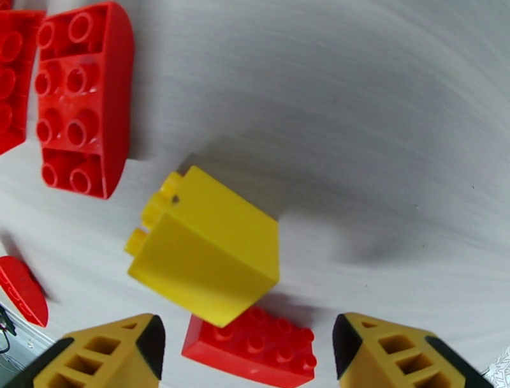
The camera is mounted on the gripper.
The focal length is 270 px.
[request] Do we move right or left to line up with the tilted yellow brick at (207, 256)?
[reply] left
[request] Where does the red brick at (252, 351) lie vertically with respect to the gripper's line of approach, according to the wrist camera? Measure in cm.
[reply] down: 1.9
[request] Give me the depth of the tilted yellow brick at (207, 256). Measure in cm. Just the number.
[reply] 6.7
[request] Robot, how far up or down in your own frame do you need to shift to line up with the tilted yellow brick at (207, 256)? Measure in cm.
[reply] up: 4.1
